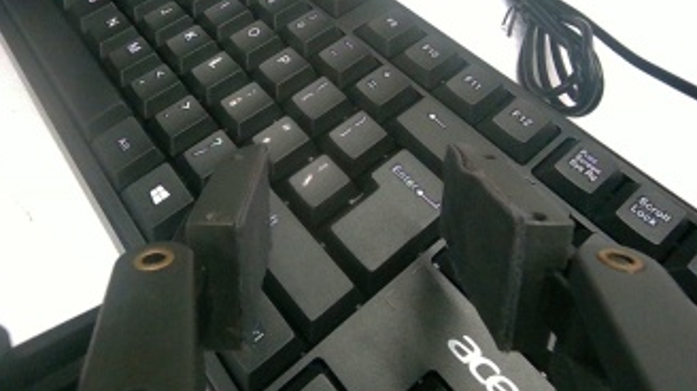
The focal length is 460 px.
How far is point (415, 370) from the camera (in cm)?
10.8
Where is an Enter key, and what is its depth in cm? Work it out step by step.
Pixel: (387, 228)
Edges: (340, 264), (434, 177)
Apparent size = sqrt((434 - 340)**2 + (264 - 177)**2) = 128 px
Real size ~ 3.6 cm
Depth = focal length * real size / apparent size = 460 * 3.6 / 128 = 12.9 cm
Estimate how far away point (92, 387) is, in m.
0.049
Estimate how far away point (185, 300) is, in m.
0.062
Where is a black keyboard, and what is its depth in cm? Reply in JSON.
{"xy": [205, 43], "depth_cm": 16.6}
